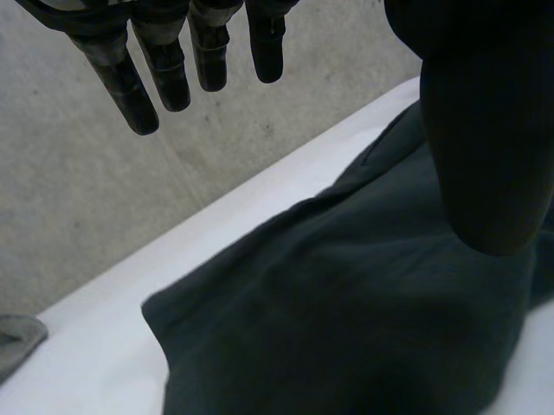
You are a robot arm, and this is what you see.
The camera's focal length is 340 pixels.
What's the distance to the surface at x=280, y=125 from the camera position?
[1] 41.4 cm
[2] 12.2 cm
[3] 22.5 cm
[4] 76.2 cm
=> 4
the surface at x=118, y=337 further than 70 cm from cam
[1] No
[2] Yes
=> 1
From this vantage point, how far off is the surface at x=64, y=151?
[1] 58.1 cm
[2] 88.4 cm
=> 1
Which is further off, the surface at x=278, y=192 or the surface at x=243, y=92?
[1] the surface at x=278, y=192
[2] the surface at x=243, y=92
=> 2
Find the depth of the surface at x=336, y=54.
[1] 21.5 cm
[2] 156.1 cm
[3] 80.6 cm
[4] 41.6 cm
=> 3
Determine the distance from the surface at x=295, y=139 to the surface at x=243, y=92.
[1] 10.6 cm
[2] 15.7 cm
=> 2
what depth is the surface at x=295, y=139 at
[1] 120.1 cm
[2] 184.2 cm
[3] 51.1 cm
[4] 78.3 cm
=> 4
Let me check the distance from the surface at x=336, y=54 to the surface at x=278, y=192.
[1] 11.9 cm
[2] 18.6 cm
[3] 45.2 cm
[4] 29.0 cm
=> 3
